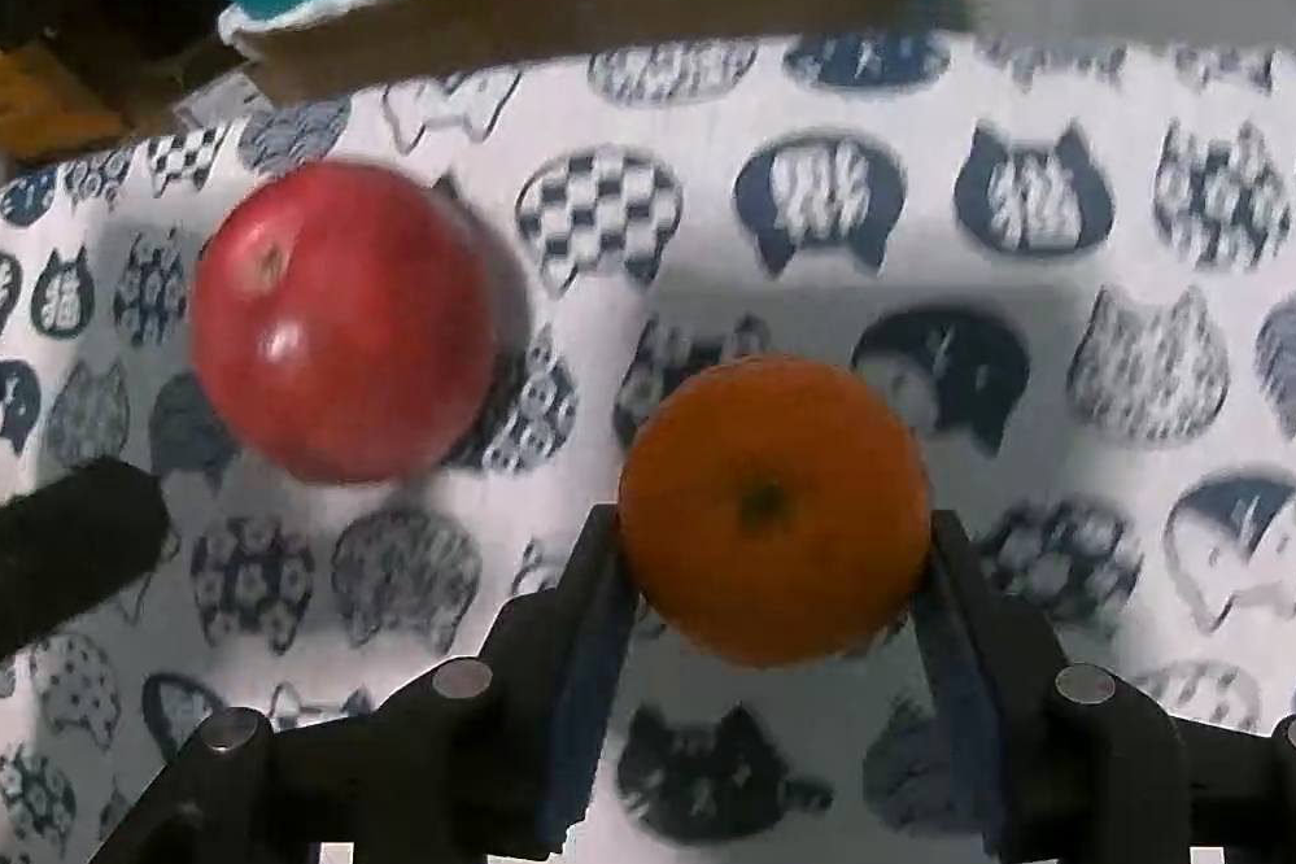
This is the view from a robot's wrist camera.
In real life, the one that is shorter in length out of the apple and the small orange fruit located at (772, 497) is the small orange fruit.
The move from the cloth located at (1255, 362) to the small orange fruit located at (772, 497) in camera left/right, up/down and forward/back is 11.9 cm left, 1.3 cm down and 7.5 cm back.
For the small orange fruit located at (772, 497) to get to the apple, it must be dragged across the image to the left.
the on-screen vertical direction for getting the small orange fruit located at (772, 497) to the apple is up
